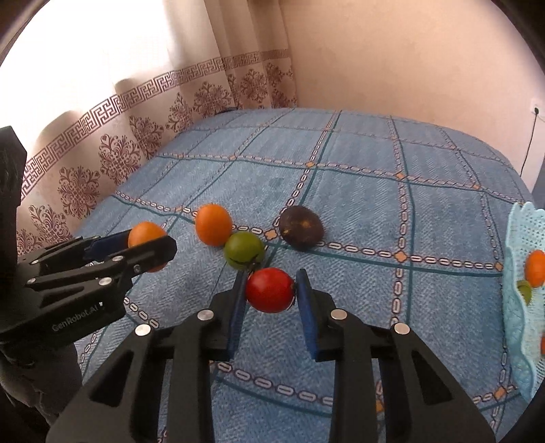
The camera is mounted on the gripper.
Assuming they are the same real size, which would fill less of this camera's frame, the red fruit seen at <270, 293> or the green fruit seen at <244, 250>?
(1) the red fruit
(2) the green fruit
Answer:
2
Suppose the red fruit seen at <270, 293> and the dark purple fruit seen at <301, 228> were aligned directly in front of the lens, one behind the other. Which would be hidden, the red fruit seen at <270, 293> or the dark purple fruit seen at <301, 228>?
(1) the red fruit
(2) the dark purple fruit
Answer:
2
